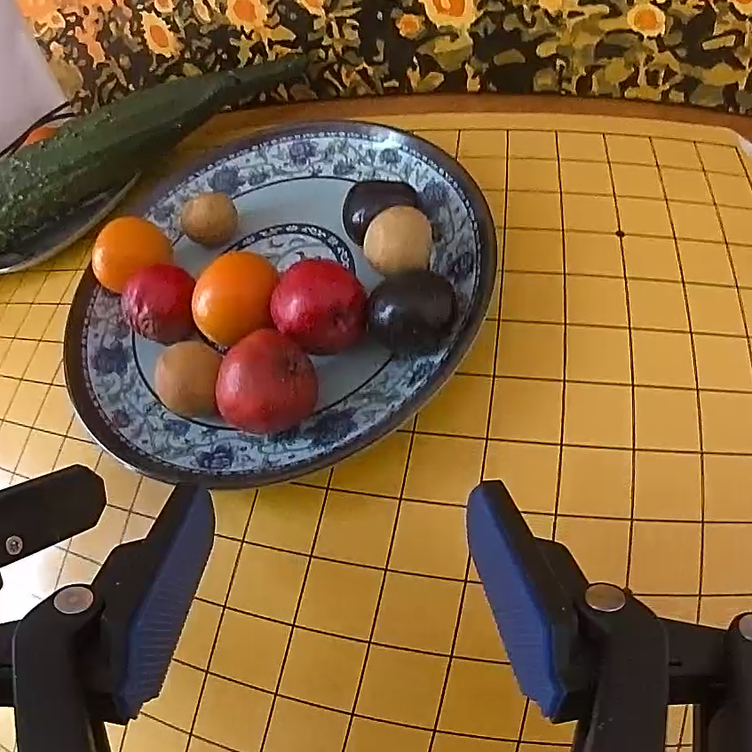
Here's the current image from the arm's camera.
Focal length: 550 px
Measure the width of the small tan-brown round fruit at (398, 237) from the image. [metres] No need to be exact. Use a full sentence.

The small tan-brown round fruit at (398, 237) is approximately 0.02 m in width.

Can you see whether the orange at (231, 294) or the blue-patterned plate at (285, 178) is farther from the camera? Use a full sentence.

Of the orange at (231, 294) and the blue-patterned plate at (285, 178), the camera is farther from the blue-patterned plate.

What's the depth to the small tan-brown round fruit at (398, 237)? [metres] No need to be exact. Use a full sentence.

The depth of the small tan-brown round fruit at (398, 237) is 0.17 m.

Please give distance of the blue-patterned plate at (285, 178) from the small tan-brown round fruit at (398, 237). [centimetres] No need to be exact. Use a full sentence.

The direct distance between the blue-patterned plate at (285, 178) and the small tan-brown round fruit at (398, 237) works out to 10 cm.

